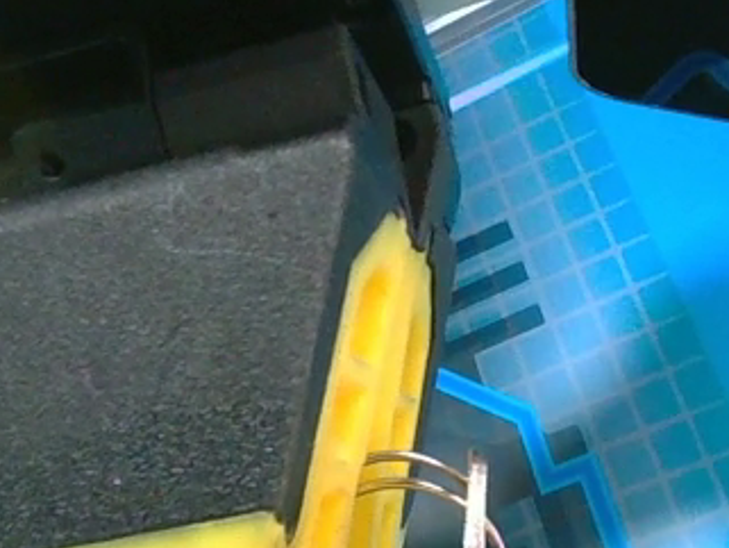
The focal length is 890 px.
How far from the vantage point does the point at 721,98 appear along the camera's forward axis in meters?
0.103

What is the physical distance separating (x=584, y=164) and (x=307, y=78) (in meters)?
0.715

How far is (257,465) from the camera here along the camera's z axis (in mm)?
73

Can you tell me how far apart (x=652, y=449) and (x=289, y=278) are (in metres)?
0.628

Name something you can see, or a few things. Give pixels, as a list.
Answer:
- thin silver wire ring [414,458]

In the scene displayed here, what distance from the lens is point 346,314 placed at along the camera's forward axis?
82mm

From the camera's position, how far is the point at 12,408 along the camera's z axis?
3.15 inches

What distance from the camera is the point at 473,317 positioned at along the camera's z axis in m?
0.759

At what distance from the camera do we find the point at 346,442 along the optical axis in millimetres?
90

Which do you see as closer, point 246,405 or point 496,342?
point 246,405

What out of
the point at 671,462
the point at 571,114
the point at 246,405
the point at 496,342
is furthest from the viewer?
the point at 571,114

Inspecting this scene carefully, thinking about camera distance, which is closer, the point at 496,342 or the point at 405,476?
the point at 405,476

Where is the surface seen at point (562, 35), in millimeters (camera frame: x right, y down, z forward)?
(186, -224, 831)

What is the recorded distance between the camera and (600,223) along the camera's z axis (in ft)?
2.430

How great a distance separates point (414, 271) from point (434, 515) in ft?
2.065

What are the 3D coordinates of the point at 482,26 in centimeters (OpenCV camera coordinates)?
(11.6, -24.0, 86.6)

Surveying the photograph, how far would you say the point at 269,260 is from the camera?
7.8cm

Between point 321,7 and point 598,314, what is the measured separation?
2.145 ft
